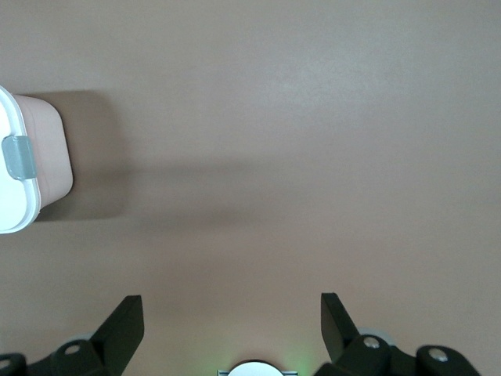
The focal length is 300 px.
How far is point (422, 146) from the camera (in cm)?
55.8
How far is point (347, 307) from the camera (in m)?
0.644
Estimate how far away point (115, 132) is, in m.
0.587
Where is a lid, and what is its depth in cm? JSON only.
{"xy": [19, 192], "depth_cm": 46.2}
